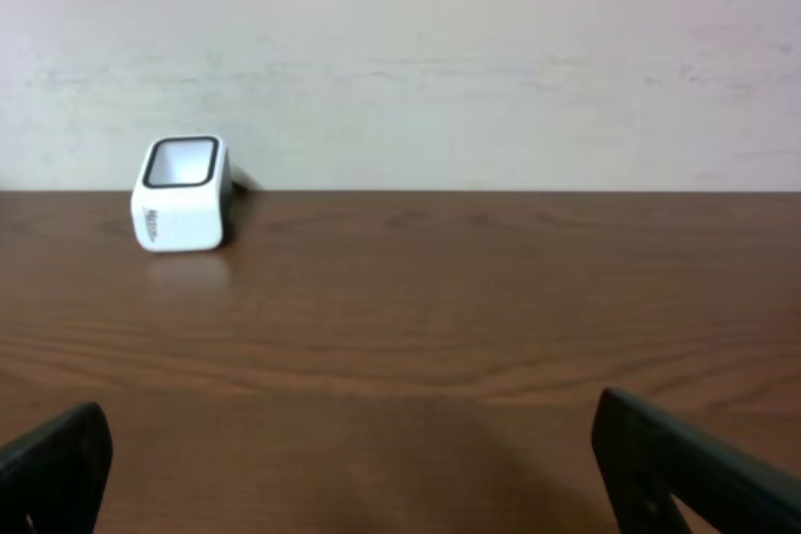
[INFO] the scanner ahead of fingertips along the tool axis: 38 cm
[INFO] end effector lateral offset to the scanner: left 16 cm
